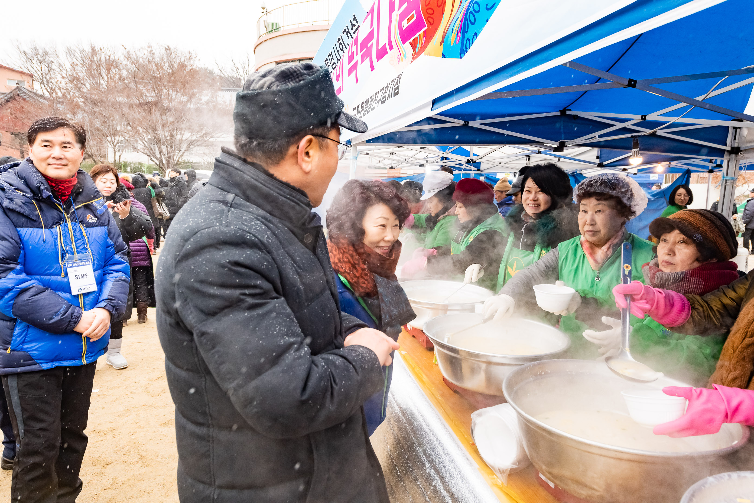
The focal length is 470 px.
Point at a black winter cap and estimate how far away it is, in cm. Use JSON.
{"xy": [289, 103], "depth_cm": 92.3}
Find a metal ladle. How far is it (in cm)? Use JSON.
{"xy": [624, 354], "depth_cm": 129.7}
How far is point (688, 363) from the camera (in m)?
1.430
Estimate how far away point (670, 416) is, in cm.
97.8
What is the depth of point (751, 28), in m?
1.649
